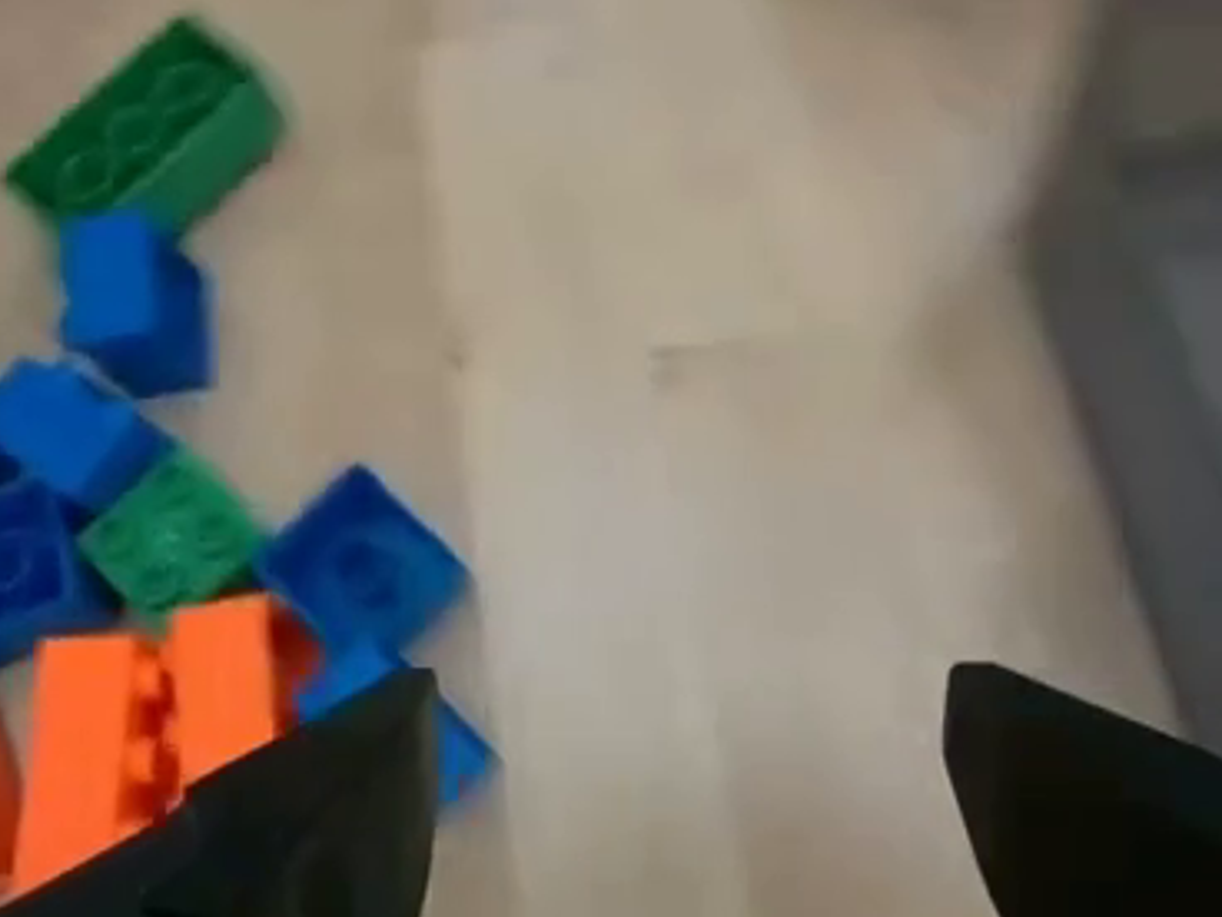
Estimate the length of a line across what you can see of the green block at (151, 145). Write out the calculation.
Physical size ≈ 3.8 cm
Opposite edges: (100, 87), (207, 210)
Apparent size = √((207 − 100)² + (210 − 87)²) = 163 px
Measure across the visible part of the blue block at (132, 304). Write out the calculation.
Physical size ≈ 3.2 cm
Opposite edges: (68, 304), (207, 304)
Apparent size = 207 − 68 = 139 px
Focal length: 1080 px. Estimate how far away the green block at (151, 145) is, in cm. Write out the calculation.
Depth = focal length × physical size ÷ apparent size = 1080 × 3.8 ÷ 163 = 25.2 cm
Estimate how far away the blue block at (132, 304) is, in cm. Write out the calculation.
Depth = focal length × physical size ÷ apparent size = 1080 × 3.2 ÷ 139 = 24.9 cm
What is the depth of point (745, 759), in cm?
22.8
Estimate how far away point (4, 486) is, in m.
0.244
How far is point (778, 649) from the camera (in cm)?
23.4
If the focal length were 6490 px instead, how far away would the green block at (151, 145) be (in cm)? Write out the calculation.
Depth = focal length × physical size ÷ apparent size = 6490 × 3.8 ÷ 163 = 151.3 cm
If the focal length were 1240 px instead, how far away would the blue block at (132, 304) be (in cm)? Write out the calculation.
Depth = focal length × physical size ÷ apparent size = 1240 × 3.2 ÷ 139 = 28.5 cm
